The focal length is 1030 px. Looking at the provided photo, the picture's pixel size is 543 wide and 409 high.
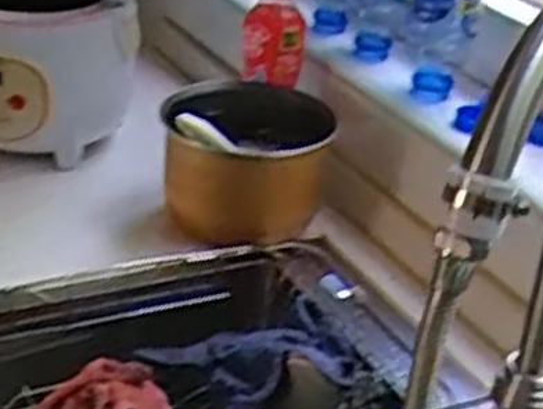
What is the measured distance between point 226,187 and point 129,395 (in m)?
0.210

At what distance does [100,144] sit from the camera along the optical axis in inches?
41.19

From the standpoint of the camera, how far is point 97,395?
75.2cm

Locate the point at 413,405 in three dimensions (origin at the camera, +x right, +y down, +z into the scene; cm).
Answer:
(6.8, 9.6, 50.0)

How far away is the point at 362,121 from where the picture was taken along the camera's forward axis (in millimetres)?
974

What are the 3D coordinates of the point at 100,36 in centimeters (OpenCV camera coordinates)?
(-16.3, -16.0, 97.4)

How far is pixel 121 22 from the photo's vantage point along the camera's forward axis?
98.1 centimetres

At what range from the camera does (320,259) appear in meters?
0.919

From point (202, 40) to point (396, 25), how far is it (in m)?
0.356

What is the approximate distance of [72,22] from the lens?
94.2 cm

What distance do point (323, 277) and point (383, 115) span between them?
168 mm

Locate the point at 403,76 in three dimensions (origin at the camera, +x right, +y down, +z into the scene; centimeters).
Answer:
(12.0, -11.6, 95.5)

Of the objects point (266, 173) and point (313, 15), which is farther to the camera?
point (313, 15)

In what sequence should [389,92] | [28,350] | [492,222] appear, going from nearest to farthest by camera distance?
[492,222]
[28,350]
[389,92]

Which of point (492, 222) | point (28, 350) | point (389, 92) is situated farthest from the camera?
point (389, 92)

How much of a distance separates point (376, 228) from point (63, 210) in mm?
300

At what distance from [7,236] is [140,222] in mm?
129

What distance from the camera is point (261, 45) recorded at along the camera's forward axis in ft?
3.200

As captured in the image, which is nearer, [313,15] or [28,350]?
[28,350]

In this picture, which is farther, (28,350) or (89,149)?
(89,149)

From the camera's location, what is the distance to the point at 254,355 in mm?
826

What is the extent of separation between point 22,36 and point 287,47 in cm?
24.9

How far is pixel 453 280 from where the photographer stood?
469 mm
